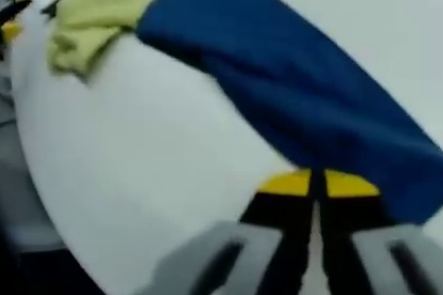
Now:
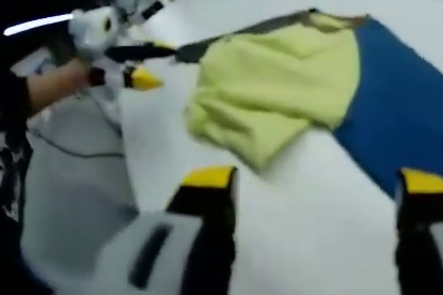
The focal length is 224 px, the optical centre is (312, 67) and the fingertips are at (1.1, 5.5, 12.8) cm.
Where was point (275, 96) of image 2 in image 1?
[100, 15]
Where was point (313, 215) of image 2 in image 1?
[112, 103]
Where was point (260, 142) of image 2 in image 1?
[80, 51]
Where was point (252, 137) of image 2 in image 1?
[77, 49]
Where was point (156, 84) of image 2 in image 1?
[18, 31]
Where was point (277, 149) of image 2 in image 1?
[92, 53]
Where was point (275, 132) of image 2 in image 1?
[92, 40]
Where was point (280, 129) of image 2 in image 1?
[96, 38]
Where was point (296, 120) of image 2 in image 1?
[109, 29]
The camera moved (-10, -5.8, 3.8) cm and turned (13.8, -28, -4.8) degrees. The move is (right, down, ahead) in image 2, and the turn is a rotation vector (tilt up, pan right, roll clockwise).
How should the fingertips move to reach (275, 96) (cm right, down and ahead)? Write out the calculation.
Same point in image 1: (100, 15)
Lens distortion: too large to triangulate
Estimated depth ≈ 25.5 cm
Right of the camera = (x − centre x) × depth ÷ focal length = (275 − 312) × 25.5 ÷ 224 = -4.2 cm
Down from the camera = (y − centre y) × depth ÷ focal length = (96 − 67) × 25.5 ÷ 224 = 3.3 cm
Offset = (right, down, depth) − fingertips = (-4.2, 3.3, 25.5) − (1.1, 5.5, 12.8) = (-5.3, -2.2, 12.7) cm
If I closed now, would that point be between the fingertips? no
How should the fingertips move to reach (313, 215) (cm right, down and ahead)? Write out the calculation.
Same point in image 1: (112, 103)
Lens distortion: too large to triangulate
Estimated depth ≈ 15.2 cm
Right of the camera ≈ 0.1 cm
Down from the camera ≈ 11.9 cm
Offset = (right, down, depth) − fingertips = (0.1, 11.9, 15.2) − (1.1, 5.5, 12.8) = (-1.0, 6.4, 2.4) cm
If I closed now, would that point be between the fingertips? no
